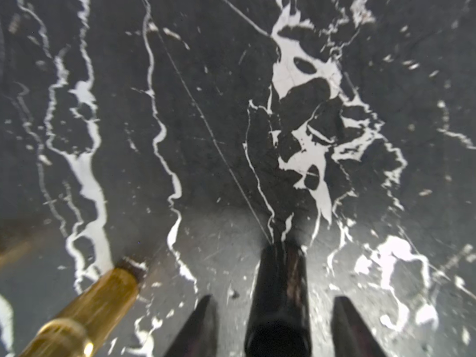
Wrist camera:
Question: How far off are the gripper fingertips from the cylindrical cap near [278, 314]? (in centimeters) Digits only.
Answer: 0.8

